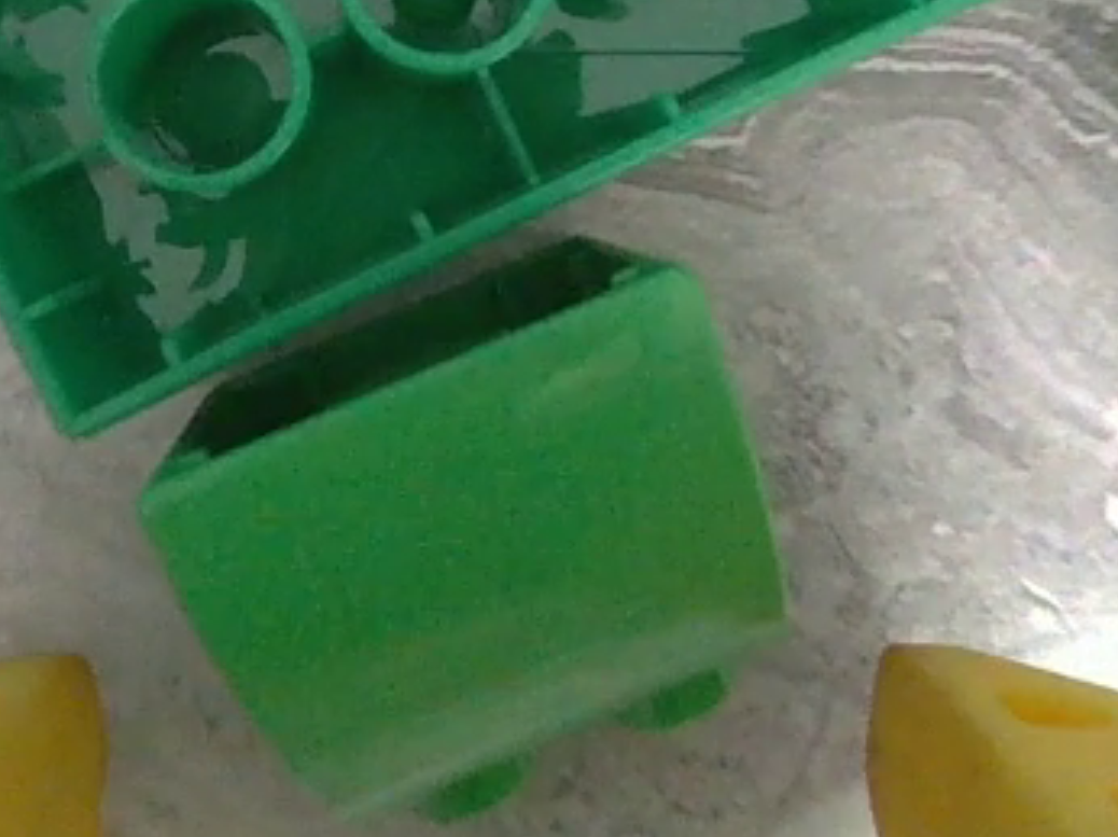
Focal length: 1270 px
the small green brick located at (463,563) - width ... 0.031 m.
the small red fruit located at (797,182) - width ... No small red fruit in this image.
